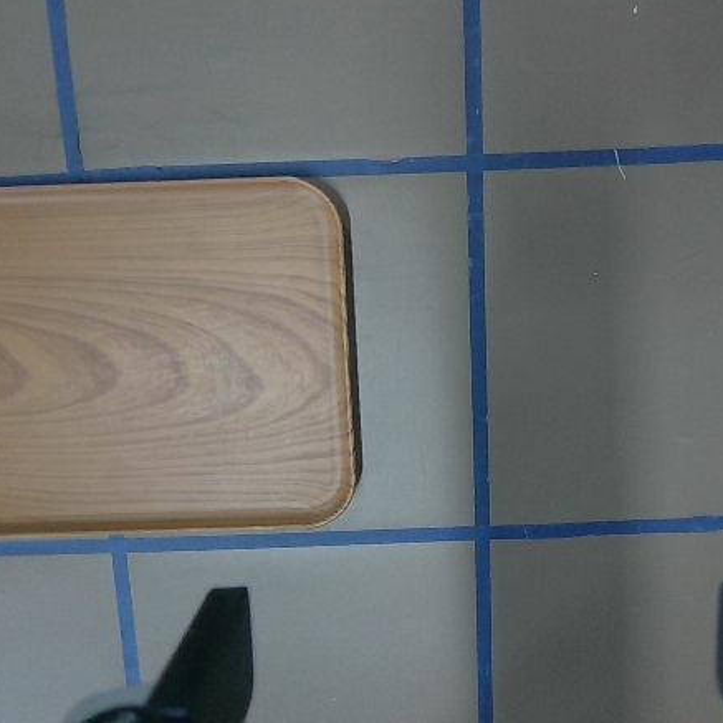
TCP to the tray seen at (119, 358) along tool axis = 0.324 metres
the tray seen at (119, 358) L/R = left
